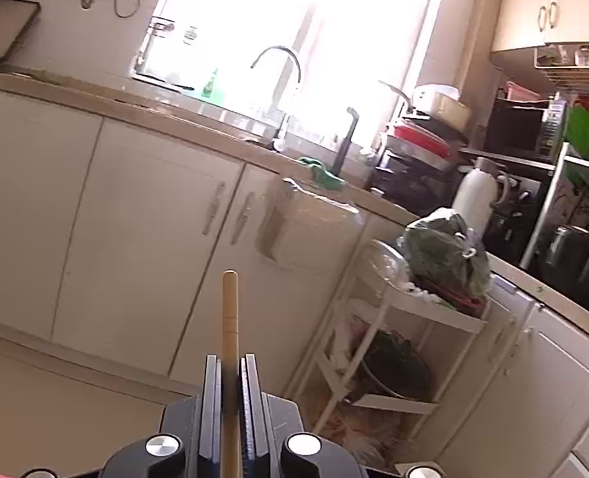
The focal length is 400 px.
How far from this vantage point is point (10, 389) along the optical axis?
0.813 metres

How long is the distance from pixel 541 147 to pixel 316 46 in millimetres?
992

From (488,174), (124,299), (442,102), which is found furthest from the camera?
(442,102)

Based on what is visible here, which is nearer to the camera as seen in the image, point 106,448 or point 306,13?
point 106,448

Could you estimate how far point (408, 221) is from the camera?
1.152m

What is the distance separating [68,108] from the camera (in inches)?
32.77

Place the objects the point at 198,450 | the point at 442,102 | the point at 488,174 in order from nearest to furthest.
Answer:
1. the point at 198,450
2. the point at 488,174
3. the point at 442,102

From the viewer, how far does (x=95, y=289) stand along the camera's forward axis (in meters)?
0.976

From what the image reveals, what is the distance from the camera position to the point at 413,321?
120.7 centimetres

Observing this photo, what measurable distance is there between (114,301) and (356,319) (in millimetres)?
663

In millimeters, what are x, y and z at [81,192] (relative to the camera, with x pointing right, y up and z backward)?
(-535, 126, -898)

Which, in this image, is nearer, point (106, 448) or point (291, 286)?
point (106, 448)

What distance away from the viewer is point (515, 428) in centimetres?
81.0

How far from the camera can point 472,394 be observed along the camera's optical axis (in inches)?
38.74

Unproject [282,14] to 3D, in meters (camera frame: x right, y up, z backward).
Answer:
(-0.013, 0.942, -1.474)

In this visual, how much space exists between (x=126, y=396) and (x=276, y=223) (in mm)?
682

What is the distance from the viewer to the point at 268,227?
0.998 meters

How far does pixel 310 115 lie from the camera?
5.296 feet

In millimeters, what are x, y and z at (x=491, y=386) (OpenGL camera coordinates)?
(556, -384, -938)

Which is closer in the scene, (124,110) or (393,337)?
(124,110)

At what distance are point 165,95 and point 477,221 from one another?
1216mm

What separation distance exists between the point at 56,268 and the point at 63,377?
1.117 ft

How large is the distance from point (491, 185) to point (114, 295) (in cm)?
122.6
